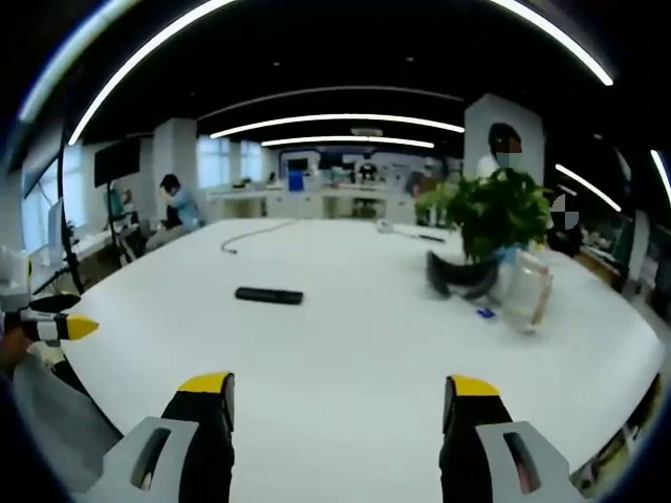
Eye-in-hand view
<question>Estimate, in the real 3D scene, the distance from the spot at 268,405 to the spot at 319,210. (Unit: m) A rough figure will do.</question>
<answer>2.6 m</answer>
<question>Please compute the straight-line distance between the spot at 354,212 and the spot at 434,161. (Unit: m) A rough figure will do.</question>
<answer>2.5 m</answer>
<question>Is the spot at 354,212 further back in the scene than the spot at 202,312? Yes or no?</question>
<answer>Yes</answer>
<question>How far does the camera sit from the spot at 201,186 (m)? A rough figure will do.</question>
<answer>3.6 m</answer>
<question>I wonder if the spot at 350,148 is further away from the camera than the spot at 434,161. Yes or no?</question>
<answer>Yes</answer>
<question>How far do you reckon the spot at 202,312 is from the spot at 201,186 (m)? A rough figure will do.</question>
<answer>4.4 m</answer>
<question>I'm trying to tell which is farther from the camera, the spot at 319,210 or the spot at 268,405.</question>
<answer>The spot at 319,210</answer>
